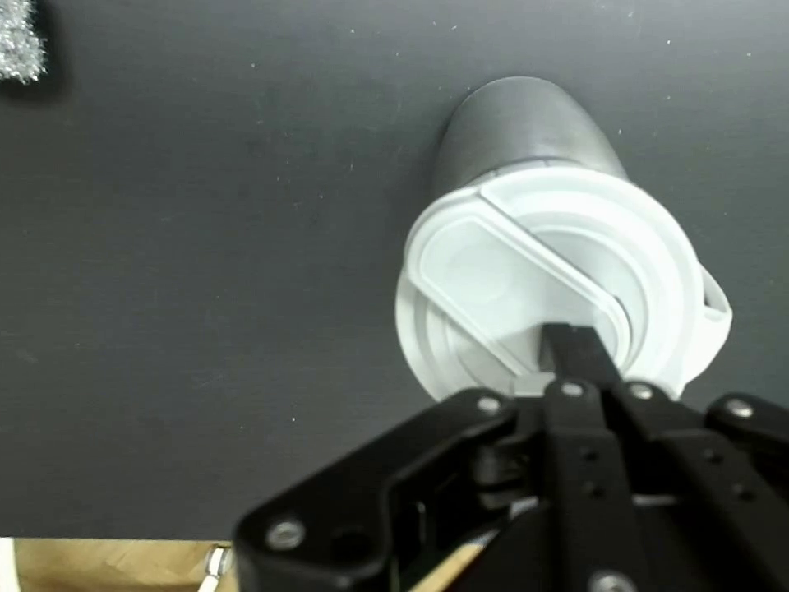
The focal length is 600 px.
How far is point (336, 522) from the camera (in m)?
0.088
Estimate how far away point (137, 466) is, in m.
0.498
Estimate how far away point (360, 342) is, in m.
0.450
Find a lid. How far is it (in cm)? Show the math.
Position in the image: (546, 245)
Edge pixels: (399, 283), (702, 279)
Apparent size = √((702 - 399)² + (283 - 279)²) = 303 px
Actual size ≈ 8.7 cm
Depth = focal length · actual size / apparent size = 600 · 8.7 / 303 = 17.2 cm
